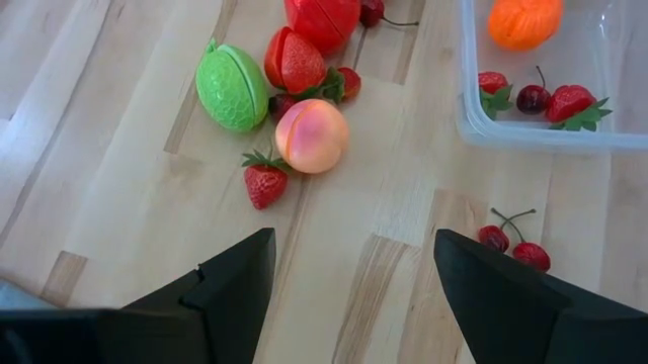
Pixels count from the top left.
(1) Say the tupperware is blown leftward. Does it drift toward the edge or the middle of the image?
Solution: The middle
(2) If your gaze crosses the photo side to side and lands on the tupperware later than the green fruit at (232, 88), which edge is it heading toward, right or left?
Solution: Right
